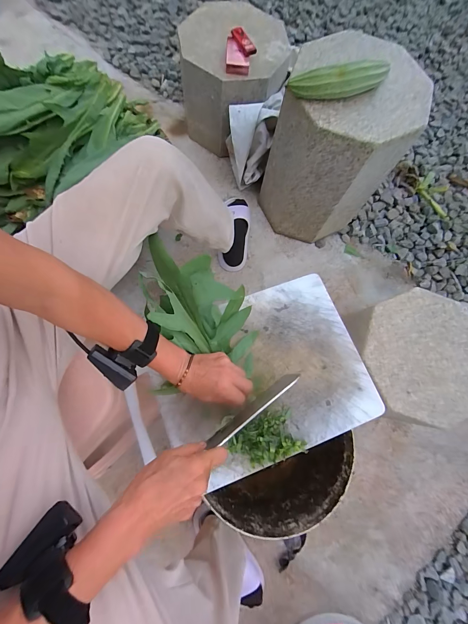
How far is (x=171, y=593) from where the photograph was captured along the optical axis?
0.343 m

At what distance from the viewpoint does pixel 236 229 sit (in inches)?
31.69

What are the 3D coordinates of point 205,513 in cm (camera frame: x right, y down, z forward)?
(-6.6, 46.9, 66.3)

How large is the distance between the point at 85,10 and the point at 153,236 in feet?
3.817

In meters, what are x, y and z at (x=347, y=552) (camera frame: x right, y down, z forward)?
(0.274, 0.583, 0.688)

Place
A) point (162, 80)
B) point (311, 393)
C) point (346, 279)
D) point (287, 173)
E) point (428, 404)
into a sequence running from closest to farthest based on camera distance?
point (311, 393), point (428, 404), point (287, 173), point (346, 279), point (162, 80)

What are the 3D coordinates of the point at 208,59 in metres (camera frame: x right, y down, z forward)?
(-0.062, -0.610, 0.688)

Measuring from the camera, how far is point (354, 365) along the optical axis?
19.70 inches

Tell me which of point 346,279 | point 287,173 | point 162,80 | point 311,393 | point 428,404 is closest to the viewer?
point 311,393

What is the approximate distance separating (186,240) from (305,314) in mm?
458

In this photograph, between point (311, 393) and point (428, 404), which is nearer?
point (311, 393)

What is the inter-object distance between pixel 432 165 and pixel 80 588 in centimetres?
129.7

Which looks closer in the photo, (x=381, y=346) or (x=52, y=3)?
(x=381, y=346)

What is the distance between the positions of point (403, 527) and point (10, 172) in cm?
124.1

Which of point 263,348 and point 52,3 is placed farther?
point 52,3

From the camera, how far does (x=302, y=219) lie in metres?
0.757

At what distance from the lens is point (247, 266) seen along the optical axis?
831mm

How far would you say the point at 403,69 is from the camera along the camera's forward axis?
0.574m

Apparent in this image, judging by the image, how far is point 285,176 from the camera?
2.231 feet

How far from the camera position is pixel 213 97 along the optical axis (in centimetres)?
74.3

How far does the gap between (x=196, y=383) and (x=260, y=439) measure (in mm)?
142

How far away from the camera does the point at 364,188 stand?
67.0 centimetres

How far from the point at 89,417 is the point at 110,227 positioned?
0.934ft
